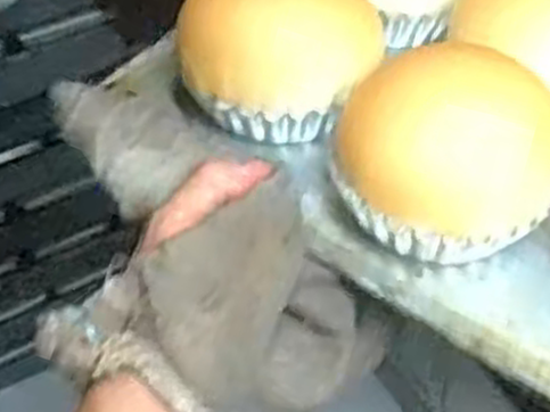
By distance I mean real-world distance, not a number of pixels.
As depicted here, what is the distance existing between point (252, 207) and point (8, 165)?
94.8 cm

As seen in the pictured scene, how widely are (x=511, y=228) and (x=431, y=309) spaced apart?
0.155 feet

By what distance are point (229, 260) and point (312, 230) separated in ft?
0.17

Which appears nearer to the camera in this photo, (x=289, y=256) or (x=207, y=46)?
(x=289, y=256)

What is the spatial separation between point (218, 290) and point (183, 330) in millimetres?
21

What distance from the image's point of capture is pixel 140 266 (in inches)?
13.99

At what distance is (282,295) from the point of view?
37.0 cm

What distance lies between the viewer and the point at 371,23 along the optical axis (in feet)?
1.39

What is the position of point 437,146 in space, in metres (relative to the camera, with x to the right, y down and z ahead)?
(0.067, -0.025, 0.370)

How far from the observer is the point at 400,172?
36.7 cm

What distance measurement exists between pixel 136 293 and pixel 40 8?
84.1 centimetres

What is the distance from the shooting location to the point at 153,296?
357mm

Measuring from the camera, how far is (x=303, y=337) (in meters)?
0.39

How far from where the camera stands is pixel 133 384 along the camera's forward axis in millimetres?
364

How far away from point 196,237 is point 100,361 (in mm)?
62

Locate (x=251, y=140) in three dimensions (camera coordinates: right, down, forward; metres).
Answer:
(-0.011, -0.031, 0.431)

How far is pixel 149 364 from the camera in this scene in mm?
362

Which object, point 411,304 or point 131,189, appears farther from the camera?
point 131,189

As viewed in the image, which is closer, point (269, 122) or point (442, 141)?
point (442, 141)

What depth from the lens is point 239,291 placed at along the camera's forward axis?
0.36 metres

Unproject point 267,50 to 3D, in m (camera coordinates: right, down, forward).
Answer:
(-0.003, -0.068, 0.403)
